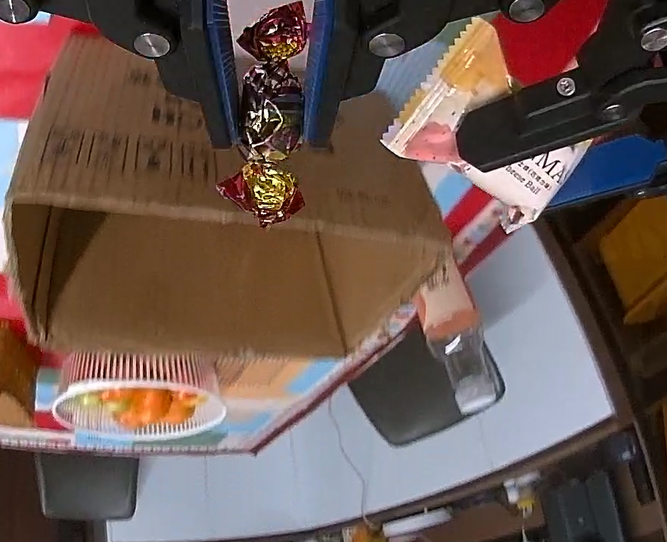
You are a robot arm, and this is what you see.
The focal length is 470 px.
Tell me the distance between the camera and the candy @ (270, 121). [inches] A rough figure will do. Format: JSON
{"answer_in": 4}

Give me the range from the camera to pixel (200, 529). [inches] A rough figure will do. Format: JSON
{"answer_in": 67}

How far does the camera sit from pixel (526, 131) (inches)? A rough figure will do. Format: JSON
{"answer_in": 4}

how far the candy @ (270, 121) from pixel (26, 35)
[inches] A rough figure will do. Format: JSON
{"answer_in": 9}

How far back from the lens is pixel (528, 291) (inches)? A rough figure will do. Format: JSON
{"answer_in": 43}

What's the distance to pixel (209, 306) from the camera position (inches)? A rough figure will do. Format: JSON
{"answer_in": 13}

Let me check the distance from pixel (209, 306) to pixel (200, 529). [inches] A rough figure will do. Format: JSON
{"answer_in": 70}

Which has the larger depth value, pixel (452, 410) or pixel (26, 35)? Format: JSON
{"answer": "pixel (452, 410)"}

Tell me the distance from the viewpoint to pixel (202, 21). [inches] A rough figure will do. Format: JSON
{"answer_in": 3}

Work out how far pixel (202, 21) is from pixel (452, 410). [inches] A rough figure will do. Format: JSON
{"answer_in": 39}

